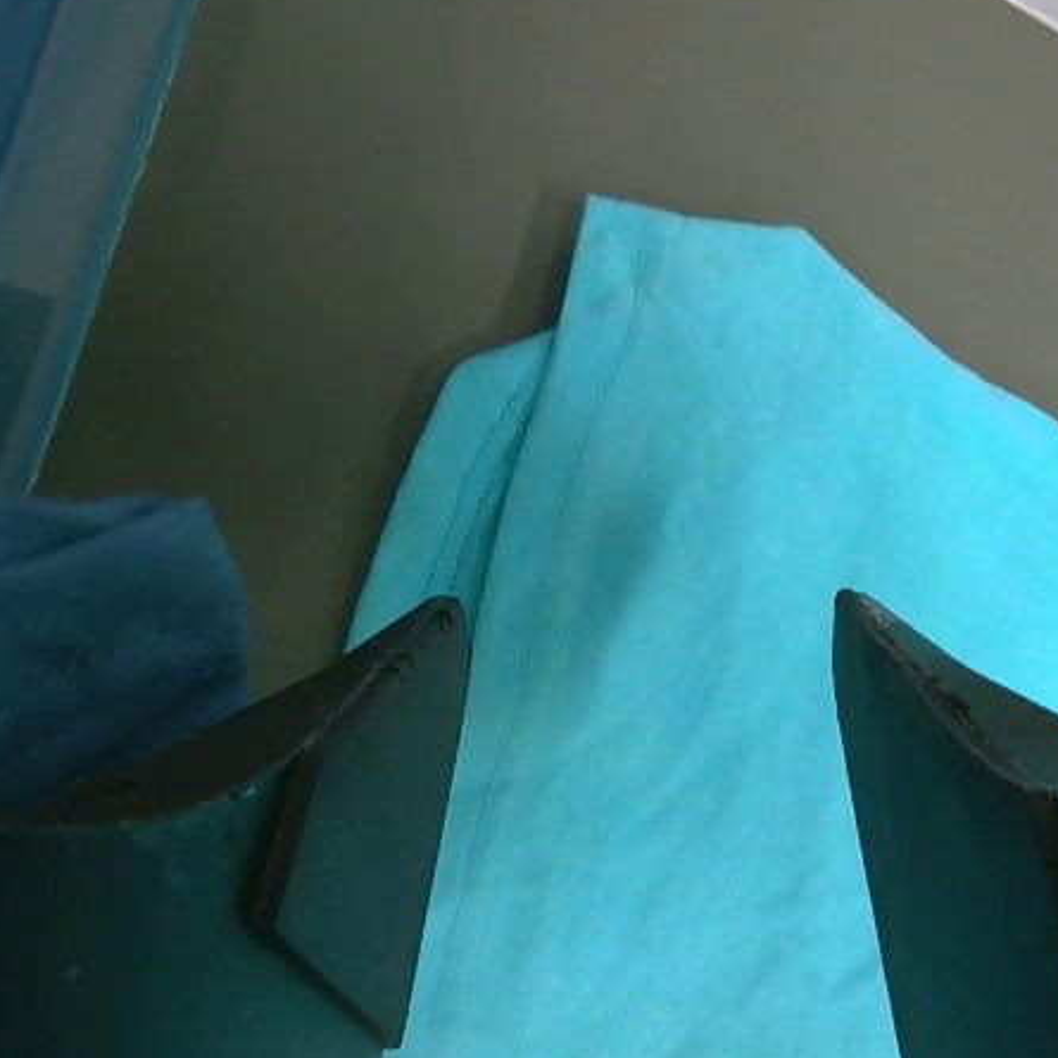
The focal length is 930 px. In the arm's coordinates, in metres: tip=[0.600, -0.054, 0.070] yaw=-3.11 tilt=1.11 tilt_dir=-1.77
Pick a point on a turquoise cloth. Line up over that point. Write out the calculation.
Turquoise cloth: pixel (645, 490)
Going straight down, the gripper lands at: (568, 627)
Gap right in the image: about 0.016 m
Gap up in the image: about 0.029 m
Image right, in the arm's axes = (cos(yaw), sin(yaw)) = (cos(-3.11), sin(-3.11)) = (-1.000, -0.032)
Image up, in the arm's axes = (-sin(yaw), cos(yaw)) = (0.032, -1.000)
Move = gap right * image right + gap up * image up = 0.016 * (-1.000, -0.032) + 0.029 * (0.032, -1.000) = (-0.015, -0.030) m
New position = tip + move = (0.600, -0.054) + (-0.015, -0.030) = (0.585, -0.084) m
Length of the move = sqrt((-0.015)^2 + (-0.030)^2) = 0.034 m
Lined up already (within 0.02 m)? 0.034 >= 0.02, so no
